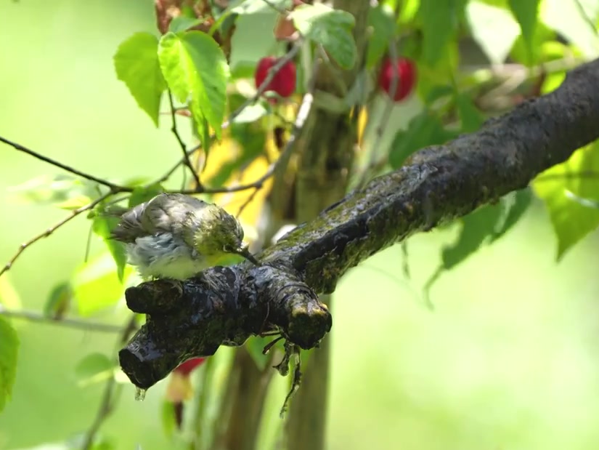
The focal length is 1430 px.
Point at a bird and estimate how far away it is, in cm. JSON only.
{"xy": [177, 235], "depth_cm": 73.1}
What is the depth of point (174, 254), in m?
0.719
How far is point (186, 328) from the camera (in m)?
0.660
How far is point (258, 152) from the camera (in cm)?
101.5
